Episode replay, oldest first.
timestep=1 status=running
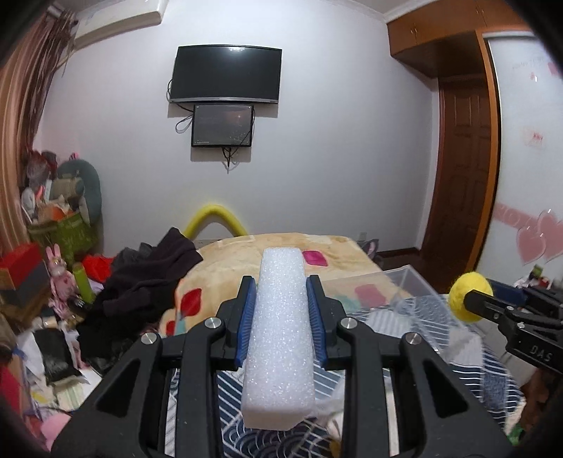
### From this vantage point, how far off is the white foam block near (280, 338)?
The distance between the lens and the white foam block near (280, 338) is 0.3 feet.

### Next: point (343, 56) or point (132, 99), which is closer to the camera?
Weighing point (343, 56) against point (132, 99) for camera distance, the nearer is point (132, 99).

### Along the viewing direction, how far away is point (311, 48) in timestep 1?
The camera is separated from point (311, 48) in timestep 1 by 4.0 feet.

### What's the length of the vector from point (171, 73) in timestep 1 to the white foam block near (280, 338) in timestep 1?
The vector from point (171, 73) in timestep 1 to the white foam block near (280, 338) in timestep 1 has a length of 5.4 feet.

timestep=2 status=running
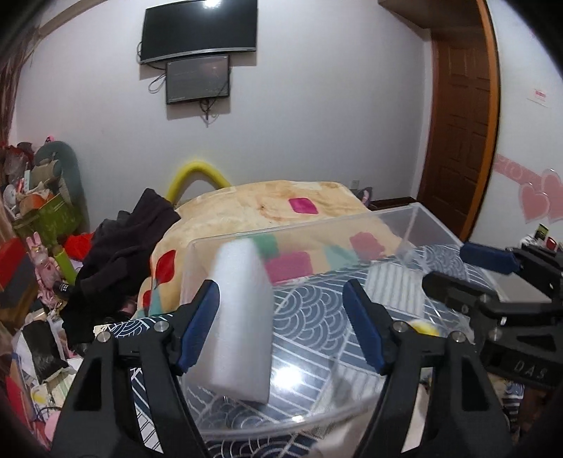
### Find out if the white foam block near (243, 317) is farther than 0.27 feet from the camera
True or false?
True.

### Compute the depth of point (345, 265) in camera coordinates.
Point (345, 265) sits 0.8 feet from the camera.

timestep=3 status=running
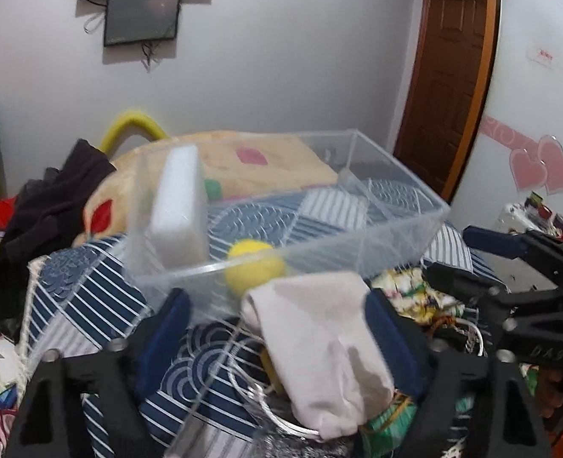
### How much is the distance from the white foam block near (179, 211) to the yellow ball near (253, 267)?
In the real scene, the white foam block near (179, 211) and the yellow ball near (253, 267) are separated by 0.2 feet, point to point.

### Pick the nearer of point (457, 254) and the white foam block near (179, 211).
Of point (457, 254) and the white foam block near (179, 211), the shallower in depth is the white foam block near (179, 211).

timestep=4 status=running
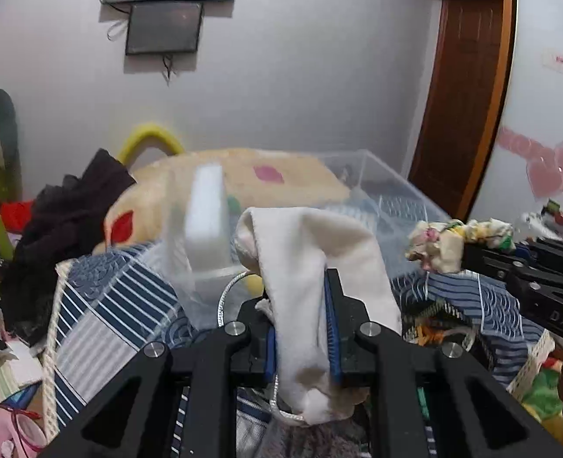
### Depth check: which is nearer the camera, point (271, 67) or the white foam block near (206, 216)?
Of the white foam block near (206, 216) and point (271, 67), the one nearer the lens is the white foam block near (206, 216).

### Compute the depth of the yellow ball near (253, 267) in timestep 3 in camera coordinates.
Looking through the camera, the yellow ball near (253, 267) in timestep 3 is about 0.5 feet away.

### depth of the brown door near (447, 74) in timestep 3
In camera coordinates, the brown door near (447, 74) in timestep 3 has a depth of 4.8 feet.

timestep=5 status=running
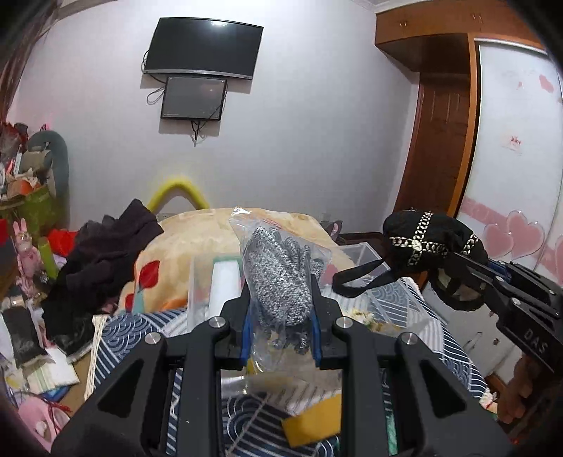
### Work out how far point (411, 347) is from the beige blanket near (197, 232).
As the crow flies, point (411, 347) to the beige blanket near (197, 232) is 2.2 feet.

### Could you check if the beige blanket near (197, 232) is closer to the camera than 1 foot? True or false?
False.

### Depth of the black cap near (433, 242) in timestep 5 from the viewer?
Measured from the camera, the black cap near (433, 242) in timestep 5 is 0.4 feet away.

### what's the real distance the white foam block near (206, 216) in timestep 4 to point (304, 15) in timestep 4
The estimated distance from point (304, 15) in timestep 4 to the white foam block near (206, 216) in timestep 4 is 5.5 feet.

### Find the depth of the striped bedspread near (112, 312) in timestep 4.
Seen from the camera, the striped bedspread near (112, 312) in timestep 4 lies at a depth of 0.7 feet.

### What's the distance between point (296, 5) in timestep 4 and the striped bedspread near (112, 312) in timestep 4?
A straight line from point (296, 5) in timestep 4 to the striped bedspread near (112, 312) in timestep 4 would be 5.7 feet long.

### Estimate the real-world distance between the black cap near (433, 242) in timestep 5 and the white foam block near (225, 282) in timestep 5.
The vector from the black cap near (433, 242) in timestep 5 to the white foam block near (225, 282) in timestep 5 has a length of 0.6 feet.

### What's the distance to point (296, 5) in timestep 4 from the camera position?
From the lens, point (296, 5) in timestep 4 is about 3.9 feet away.

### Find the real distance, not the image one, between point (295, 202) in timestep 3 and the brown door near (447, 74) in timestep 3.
The estimated distance from the brown door near (447, 74) in timestep 3 to point (295, 202) in timestep 3 is 6.9 feet.

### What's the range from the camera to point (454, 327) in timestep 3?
The distance between the lens and point (454, 327) in timestep 3 is 0.5 feet.

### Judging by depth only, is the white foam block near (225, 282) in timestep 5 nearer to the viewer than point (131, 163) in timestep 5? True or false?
True.

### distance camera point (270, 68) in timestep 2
Point (270, 68) in timestep 2 lies at roughly 3.7 feet from the camera.

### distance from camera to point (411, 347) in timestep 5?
The photo places point (411, 347) in timestep 5 at a depth of 0.2 feet.

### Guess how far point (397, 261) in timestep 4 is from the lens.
The photo places point (397, 261) in timestep 4 at a depth of 0.8 feet.

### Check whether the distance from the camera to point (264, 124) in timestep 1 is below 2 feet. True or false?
False.

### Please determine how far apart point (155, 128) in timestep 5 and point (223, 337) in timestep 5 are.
From point (155, 128) in timestep 5 to point (223, 337) in timestep 5 it is 4.9 feet.

